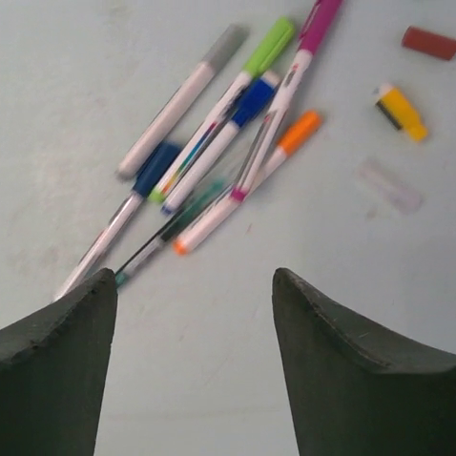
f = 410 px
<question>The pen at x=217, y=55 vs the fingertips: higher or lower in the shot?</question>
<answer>higher</answer>
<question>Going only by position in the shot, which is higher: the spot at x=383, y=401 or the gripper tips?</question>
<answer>the gripper tips</answer>
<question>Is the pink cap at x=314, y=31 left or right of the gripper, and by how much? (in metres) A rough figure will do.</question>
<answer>0.07 m to the right</answer>
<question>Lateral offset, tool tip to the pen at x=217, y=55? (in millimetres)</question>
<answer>15 mm to the right</answer>
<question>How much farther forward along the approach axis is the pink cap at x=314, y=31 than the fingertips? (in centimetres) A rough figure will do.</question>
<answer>~17 cm</answer>
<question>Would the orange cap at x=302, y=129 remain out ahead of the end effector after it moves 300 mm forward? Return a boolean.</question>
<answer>false</answer>
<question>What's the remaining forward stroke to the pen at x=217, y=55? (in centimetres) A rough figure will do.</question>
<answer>~17 cm</answer>
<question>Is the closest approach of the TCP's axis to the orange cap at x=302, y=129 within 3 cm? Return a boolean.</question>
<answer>false</answer>
